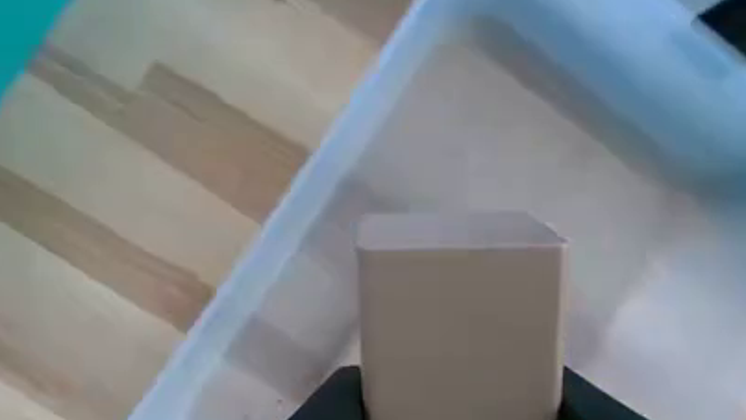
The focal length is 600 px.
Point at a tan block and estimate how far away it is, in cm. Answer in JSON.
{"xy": [458, 354], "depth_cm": 8.6}
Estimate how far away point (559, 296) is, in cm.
8.3
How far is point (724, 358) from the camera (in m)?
0.232
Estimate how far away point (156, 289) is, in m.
0.201
